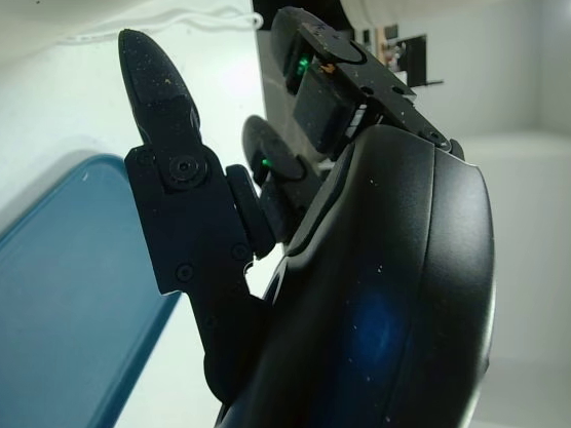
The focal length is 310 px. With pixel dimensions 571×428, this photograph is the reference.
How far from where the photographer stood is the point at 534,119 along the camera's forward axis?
359.3 centimetres

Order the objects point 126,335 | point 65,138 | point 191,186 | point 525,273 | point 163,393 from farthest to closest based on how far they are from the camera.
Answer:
point 525,273, point 163,393, point 126,335, point 65,138, point 191,186

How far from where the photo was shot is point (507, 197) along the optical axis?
313.4 centimetres

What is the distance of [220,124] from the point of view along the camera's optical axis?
1.372ft

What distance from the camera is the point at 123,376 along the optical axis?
0.917 ft

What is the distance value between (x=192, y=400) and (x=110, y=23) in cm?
41.8

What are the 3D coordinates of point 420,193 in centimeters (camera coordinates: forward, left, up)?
(6.6, -2.8, 0.4)

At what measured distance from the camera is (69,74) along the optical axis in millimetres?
223

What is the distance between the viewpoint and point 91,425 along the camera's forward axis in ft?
0.82

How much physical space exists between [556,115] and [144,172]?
15.339ft

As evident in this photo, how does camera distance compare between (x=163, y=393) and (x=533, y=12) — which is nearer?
(x=163, y=393)

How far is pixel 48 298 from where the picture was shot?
213mm

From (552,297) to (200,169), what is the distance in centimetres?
443.0

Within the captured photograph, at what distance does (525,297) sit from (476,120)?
80.47 inches

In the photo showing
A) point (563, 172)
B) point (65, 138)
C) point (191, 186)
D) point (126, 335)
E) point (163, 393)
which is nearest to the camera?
point (191, 186)

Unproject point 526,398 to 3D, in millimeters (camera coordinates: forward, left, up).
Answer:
(3438, -2582, -1980)

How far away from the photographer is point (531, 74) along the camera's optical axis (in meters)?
3.44

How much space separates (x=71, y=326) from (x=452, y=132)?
4.32 m

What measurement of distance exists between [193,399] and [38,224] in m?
0.29

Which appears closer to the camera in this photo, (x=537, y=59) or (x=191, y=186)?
(x=191, y=186)

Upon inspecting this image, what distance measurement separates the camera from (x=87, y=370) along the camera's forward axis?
0.24m

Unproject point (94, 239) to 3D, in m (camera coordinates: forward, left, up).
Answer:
(0.244, 0.154, -0.021)
